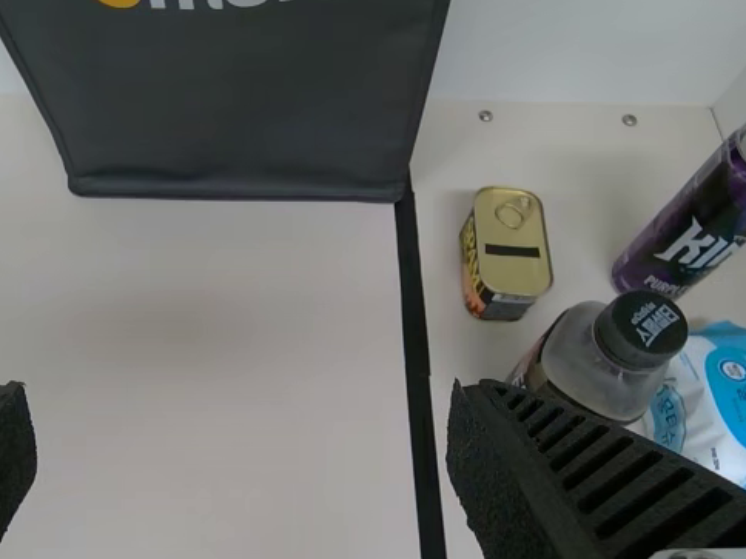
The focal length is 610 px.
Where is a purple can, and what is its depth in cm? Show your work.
Pixel: (723, 207)
Endpoints: (682, 189), (738, 246)
Span in pixels = √((738 - 682)² + (246 - 189)²) = 80 px
Real span ≈ 5.4 cm
Depth = focal length × real span / span in pixels = 610 × 5.4 / 80 = 41.2 cm
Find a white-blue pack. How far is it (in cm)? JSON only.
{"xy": [712, 407], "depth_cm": 41.4}
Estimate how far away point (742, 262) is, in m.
0.525
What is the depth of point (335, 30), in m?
0.400
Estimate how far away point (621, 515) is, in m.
0.076
